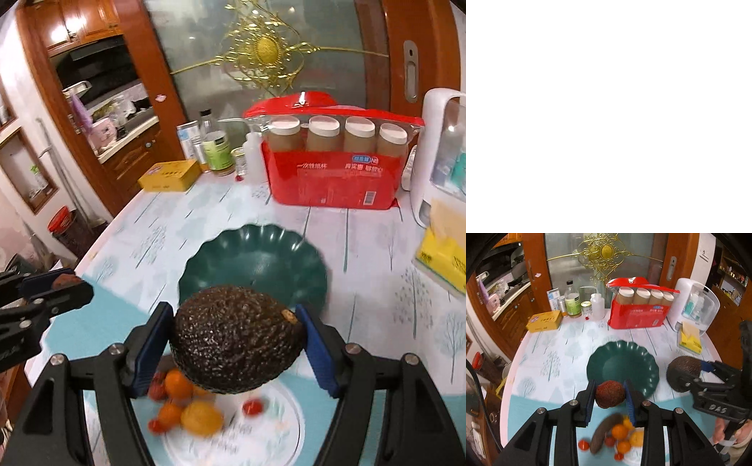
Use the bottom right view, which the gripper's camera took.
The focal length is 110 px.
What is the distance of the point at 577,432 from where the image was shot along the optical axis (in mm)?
250

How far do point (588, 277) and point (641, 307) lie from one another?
339mm

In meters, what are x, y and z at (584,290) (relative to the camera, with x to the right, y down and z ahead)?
(-0.121, -0.326, 0.483)

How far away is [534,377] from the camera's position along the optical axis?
1.113ft

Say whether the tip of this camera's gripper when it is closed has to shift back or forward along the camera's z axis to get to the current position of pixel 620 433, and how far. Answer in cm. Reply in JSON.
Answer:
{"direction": "forward", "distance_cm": 9.6}

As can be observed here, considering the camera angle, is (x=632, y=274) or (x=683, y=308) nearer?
(x=683, y=308)

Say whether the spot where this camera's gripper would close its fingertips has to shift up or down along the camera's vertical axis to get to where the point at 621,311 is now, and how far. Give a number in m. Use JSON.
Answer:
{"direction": "up", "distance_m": 0.196}

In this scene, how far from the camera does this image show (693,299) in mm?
405

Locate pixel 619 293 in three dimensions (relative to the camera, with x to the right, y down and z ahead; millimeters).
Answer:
(37, -211, 339)

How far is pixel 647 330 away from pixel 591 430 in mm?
474

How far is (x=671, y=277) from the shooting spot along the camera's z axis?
431 mm

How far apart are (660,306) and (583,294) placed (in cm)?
38.2

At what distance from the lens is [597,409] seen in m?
0.30

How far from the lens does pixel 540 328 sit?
46.7 centimetres

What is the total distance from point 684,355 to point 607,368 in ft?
1.19

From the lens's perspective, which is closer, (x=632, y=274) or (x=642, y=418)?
(x=642, y=418)

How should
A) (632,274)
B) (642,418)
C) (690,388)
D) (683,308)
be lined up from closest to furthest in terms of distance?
(642,418) → (690,388) → (683,308) → (632,274)

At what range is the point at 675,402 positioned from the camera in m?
0.30

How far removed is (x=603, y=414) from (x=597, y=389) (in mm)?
226

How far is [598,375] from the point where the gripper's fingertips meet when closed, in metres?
0.23

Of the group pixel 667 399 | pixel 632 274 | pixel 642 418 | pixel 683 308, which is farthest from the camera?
pixel 632 274

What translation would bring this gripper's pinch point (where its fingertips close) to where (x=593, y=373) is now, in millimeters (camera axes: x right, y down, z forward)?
(-46, 27, 217)

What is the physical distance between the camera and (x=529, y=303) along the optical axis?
4.118 feet

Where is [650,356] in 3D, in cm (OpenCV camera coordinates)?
(15.6, 0.7, 38.2)

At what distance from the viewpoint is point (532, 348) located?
416mm

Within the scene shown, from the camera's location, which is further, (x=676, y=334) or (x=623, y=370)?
(x=676, y=334)

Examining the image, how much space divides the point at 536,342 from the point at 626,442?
1.736ft
